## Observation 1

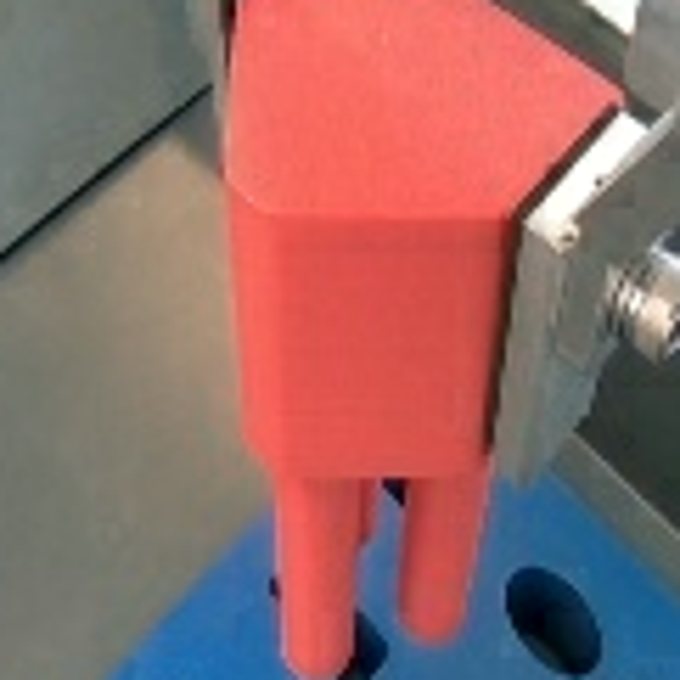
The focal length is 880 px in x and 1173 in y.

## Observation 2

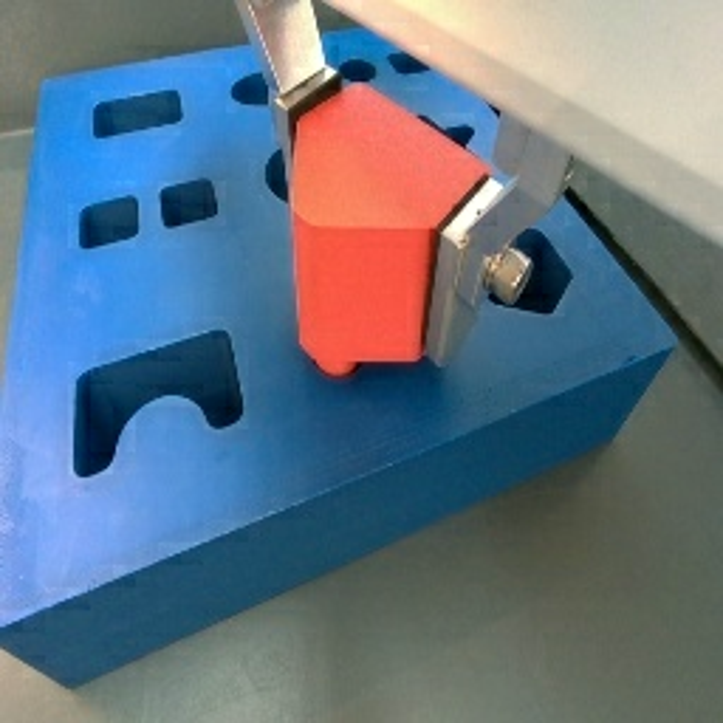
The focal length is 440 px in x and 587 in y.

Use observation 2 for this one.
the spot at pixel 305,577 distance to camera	16.1 cm
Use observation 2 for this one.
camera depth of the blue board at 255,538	12.9 cm
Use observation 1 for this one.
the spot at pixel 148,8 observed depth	58.9 cm
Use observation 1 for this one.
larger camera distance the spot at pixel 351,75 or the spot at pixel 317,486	The spot at pixel 317,486
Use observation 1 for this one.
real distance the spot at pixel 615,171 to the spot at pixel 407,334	3.0 cm
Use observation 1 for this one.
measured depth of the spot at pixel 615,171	10.6 cm
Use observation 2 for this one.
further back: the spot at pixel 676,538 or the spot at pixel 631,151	The spot at pixel 676,538
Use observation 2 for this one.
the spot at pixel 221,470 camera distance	13.0 cm
